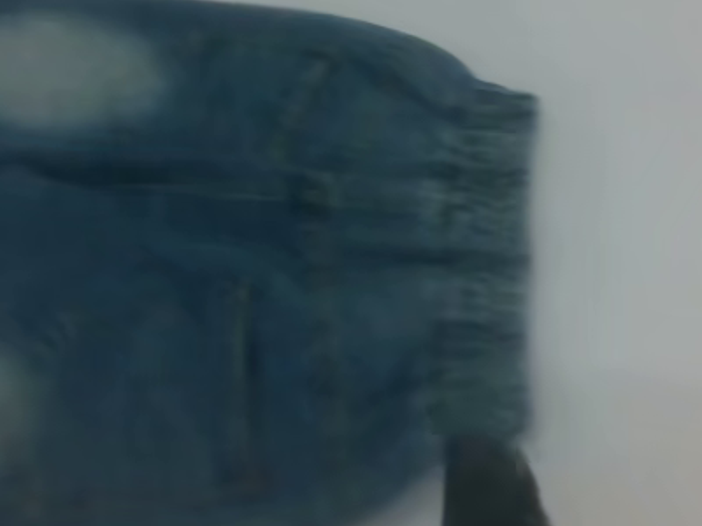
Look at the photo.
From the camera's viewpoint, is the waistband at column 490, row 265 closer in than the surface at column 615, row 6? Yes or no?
Yes

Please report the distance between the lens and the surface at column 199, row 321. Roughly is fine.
It's 54 centimeters away.

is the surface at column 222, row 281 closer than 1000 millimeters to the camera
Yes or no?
Yes

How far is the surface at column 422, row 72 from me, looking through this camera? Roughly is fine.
64 centimeters from the camera.

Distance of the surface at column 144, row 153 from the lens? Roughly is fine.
About 62 centimeters.

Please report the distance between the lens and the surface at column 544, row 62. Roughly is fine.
65 centimeters.

